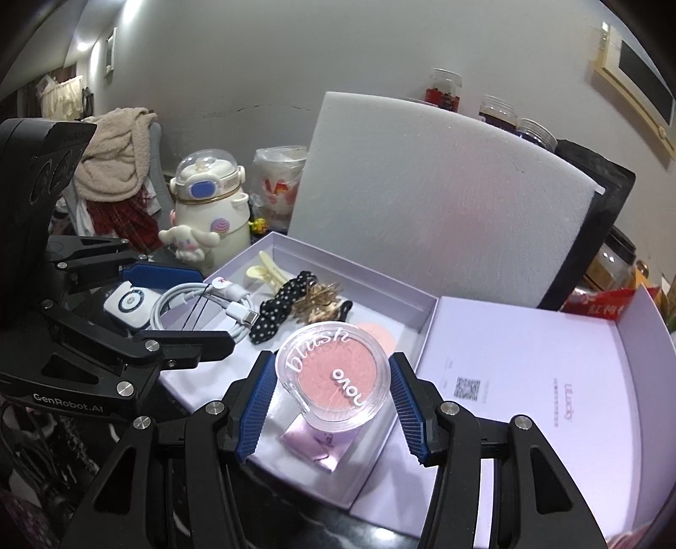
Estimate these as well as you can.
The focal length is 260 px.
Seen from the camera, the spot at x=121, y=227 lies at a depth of 65.3 cm.
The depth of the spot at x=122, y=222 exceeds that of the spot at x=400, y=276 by 34.7 cm.
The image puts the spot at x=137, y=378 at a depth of 7.7 cm.
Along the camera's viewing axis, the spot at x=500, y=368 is 16.8 cm out.
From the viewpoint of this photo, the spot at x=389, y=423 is 17.9 cm away.
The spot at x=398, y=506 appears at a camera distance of 10.9 cm.
